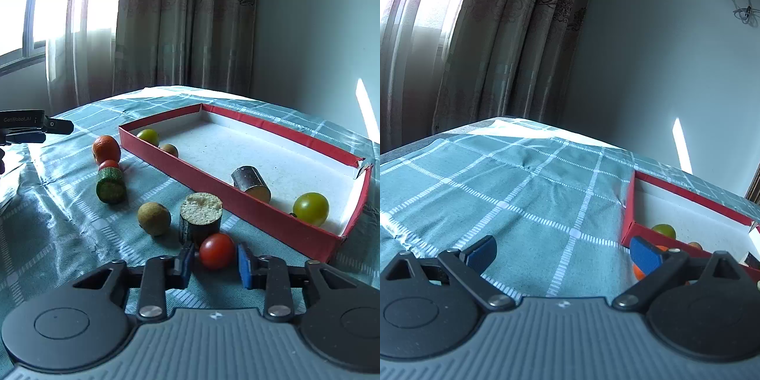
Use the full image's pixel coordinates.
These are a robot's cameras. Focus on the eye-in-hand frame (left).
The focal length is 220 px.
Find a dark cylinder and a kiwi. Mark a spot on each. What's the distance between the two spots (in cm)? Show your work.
Dark cylinder: pixel (251, 183), depth ≈ 19.5 cm
Kiwi: pixel (154, 218), depth ≈ 16.8 cm
Difference in the image plane ≈ 8.6 cm
Depth difference = 19.5 - 16.8 = 2.7 cm
Total distance = √(difference in the image plane² + depth difference²) = √(8.6² + 2.7²) = 9.0 cm
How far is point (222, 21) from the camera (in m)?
0.963
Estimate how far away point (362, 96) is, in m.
0.787
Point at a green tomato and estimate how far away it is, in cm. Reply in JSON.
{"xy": [311, 209], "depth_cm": 18.1}
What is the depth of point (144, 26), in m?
0.757
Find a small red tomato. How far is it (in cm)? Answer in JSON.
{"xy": [109, 164], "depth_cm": 23.0}
